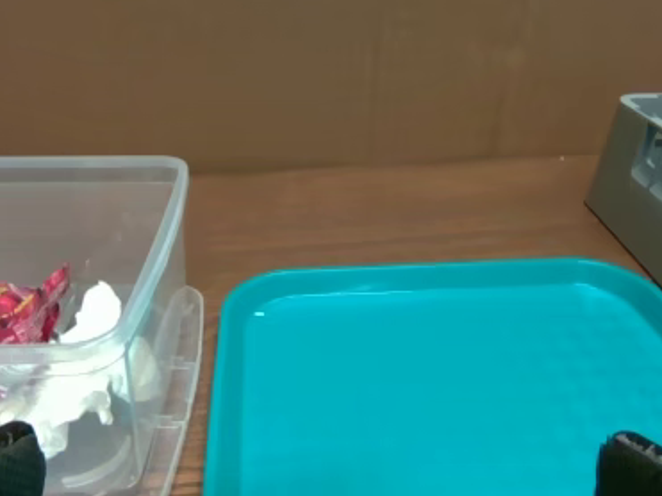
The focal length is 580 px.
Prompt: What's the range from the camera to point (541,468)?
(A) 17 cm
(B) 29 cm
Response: B

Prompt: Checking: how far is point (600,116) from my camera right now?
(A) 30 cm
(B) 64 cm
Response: B

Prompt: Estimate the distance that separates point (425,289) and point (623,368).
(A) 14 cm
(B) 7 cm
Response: A

